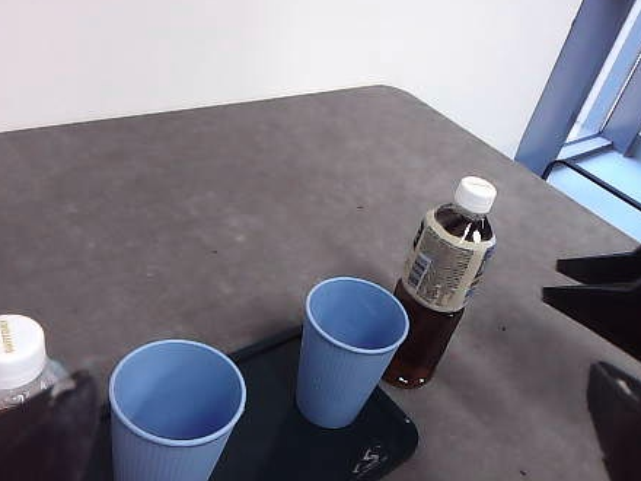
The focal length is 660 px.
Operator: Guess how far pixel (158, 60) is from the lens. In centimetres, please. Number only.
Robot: 89.6
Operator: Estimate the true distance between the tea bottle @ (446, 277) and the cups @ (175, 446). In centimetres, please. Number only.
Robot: 26.0
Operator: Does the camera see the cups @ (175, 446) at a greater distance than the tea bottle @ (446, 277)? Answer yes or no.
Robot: no
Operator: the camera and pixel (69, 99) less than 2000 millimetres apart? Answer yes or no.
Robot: yes
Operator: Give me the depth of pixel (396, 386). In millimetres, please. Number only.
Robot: 629
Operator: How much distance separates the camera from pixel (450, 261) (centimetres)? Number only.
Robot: 53.8
